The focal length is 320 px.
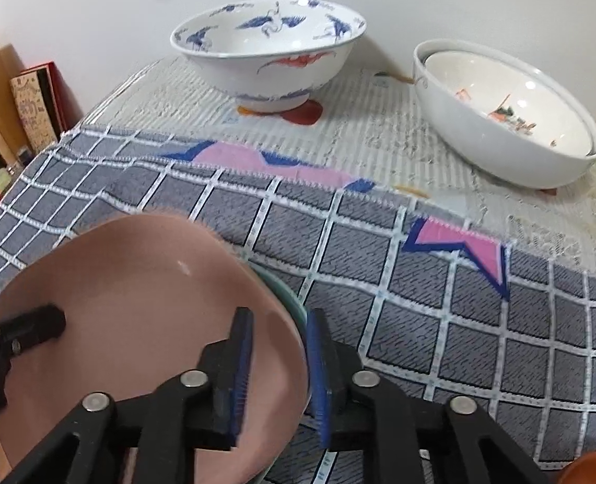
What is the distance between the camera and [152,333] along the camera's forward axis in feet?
0.456

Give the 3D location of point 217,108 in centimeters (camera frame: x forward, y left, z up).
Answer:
(29.4, 7.9, 13.3)

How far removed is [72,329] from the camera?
0.440ft

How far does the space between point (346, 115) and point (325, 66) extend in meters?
0.063

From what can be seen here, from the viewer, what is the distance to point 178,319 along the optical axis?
0.142 metres

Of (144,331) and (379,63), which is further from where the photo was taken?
(379,63)

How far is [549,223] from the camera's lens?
202 millimetres

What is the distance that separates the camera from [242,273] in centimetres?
14.7

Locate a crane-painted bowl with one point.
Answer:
(268, 47)

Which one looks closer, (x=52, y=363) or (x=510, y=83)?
(x=52, y=363)

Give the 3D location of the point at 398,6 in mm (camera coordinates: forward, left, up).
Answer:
(274, -115, 259)

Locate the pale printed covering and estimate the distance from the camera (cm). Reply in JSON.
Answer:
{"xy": [378, 125], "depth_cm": 27.3}

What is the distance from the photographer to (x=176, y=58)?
0.375m

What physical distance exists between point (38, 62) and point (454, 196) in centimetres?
77.7

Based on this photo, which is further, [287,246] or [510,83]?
[510,83]

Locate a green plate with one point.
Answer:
(297,306)

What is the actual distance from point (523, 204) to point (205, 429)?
0.262 metres

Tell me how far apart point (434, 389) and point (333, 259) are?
3.76 inches

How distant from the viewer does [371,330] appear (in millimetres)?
166

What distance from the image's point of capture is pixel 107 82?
0.453m
